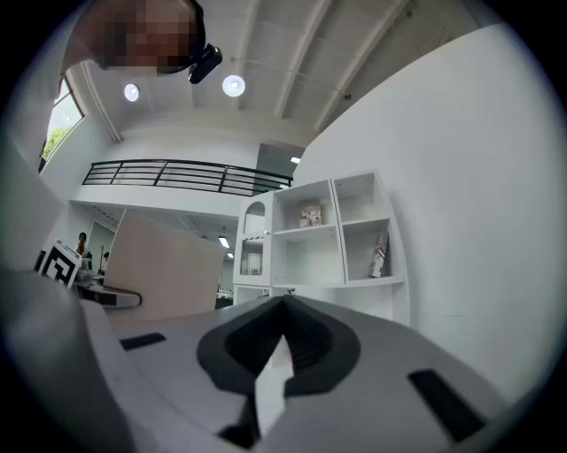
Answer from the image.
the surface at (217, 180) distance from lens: 261 centimeters
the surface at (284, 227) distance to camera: 102 centimeters
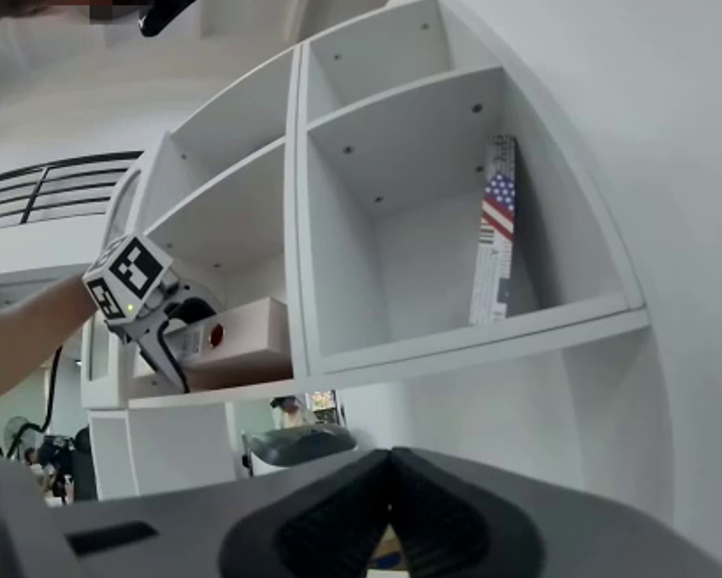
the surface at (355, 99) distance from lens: 56 centimeters
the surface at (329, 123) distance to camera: 32 centimeters
